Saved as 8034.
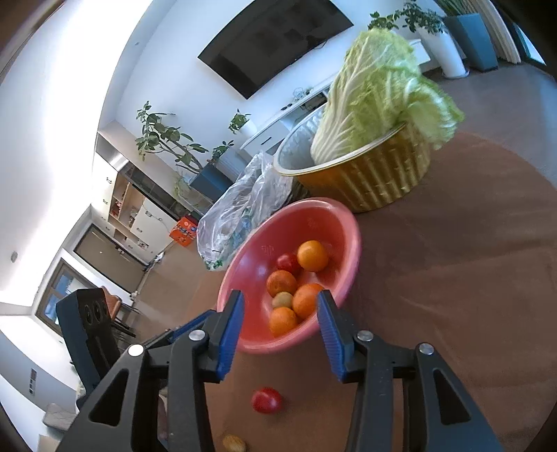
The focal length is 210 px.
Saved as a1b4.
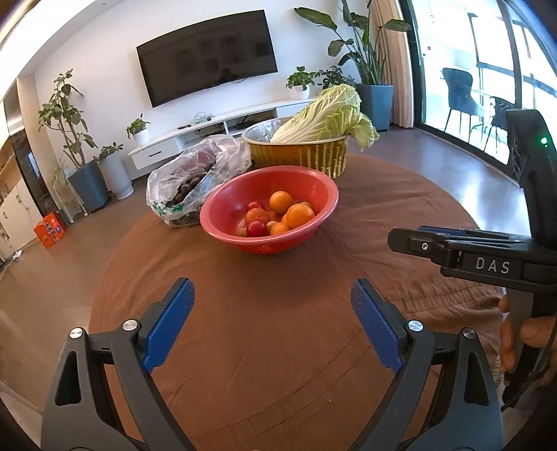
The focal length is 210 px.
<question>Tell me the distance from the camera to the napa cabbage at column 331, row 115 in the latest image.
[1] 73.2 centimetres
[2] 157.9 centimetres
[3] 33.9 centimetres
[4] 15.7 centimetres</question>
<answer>3</answer>
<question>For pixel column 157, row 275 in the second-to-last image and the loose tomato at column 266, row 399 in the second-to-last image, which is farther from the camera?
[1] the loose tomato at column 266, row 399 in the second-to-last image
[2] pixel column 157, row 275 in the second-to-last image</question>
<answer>2</answer>
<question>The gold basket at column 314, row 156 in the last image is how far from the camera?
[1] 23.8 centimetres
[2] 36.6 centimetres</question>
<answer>2</answer>
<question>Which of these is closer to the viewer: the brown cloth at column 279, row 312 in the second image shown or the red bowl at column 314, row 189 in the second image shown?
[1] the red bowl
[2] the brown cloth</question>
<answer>2</answer>
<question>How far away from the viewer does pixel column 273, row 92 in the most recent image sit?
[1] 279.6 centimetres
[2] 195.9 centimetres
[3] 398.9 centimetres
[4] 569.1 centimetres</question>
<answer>2</answer>
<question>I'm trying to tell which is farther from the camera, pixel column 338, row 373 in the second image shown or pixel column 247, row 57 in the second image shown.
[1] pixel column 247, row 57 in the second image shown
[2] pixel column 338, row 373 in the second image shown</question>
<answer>1</answer>
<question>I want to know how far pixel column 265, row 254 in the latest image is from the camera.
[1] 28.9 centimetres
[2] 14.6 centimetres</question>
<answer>1</answer>
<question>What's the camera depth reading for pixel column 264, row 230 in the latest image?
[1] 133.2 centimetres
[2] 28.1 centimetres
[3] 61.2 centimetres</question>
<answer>2</answer>
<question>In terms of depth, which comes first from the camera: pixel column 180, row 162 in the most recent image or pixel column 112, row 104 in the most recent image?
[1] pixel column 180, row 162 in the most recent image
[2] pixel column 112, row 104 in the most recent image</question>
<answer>1</answer>
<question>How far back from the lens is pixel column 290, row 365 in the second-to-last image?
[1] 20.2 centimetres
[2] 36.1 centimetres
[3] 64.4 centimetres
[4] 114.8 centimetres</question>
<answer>1</answer>
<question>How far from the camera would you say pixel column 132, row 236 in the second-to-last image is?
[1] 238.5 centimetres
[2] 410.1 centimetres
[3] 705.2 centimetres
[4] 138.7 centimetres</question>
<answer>2</answer>
